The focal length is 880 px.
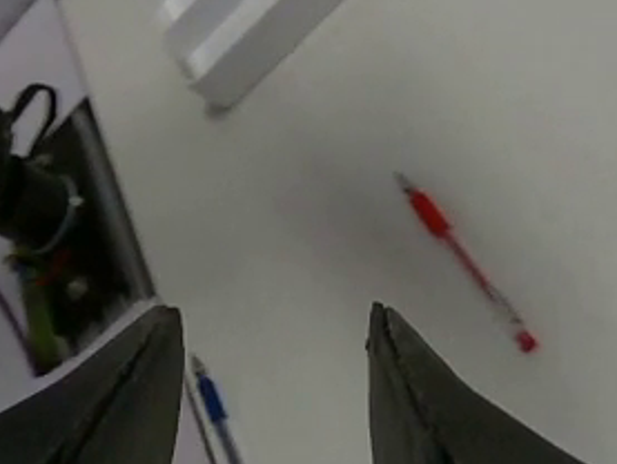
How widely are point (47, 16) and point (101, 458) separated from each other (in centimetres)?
82.9

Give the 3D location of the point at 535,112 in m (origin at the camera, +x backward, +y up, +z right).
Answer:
(-0.467, 0.064, 0.122)

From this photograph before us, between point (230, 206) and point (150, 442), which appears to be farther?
point (230, 206)

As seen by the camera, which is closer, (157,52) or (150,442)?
(150,442)

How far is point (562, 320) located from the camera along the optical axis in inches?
16.30

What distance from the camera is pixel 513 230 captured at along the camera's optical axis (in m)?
0.449

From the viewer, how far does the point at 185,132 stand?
0.653 m

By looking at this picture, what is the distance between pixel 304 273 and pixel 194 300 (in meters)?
0.090

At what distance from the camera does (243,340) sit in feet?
1.758

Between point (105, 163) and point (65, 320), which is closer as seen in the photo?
point (65, 320)

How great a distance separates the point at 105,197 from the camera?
2.212ft

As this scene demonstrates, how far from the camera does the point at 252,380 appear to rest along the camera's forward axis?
520mm

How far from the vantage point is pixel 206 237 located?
1.949ft

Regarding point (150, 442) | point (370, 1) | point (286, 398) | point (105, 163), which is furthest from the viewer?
point (105, 163)

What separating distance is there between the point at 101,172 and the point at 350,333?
0.294m

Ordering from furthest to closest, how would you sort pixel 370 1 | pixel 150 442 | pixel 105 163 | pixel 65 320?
1. pixel 105 163
2. pixel 65 320
3. pixel 370 1
4. pixel 150 442

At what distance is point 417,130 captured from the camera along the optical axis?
514 millimetres

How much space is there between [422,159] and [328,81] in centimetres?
10.7

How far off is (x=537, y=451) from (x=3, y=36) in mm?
914

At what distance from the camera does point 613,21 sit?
0.458 m

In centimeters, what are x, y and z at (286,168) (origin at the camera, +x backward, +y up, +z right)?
(-57.1, 4.1, -1.5)

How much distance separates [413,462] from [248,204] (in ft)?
1.632

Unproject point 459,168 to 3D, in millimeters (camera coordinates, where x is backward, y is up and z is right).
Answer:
(-484, 35, 84)
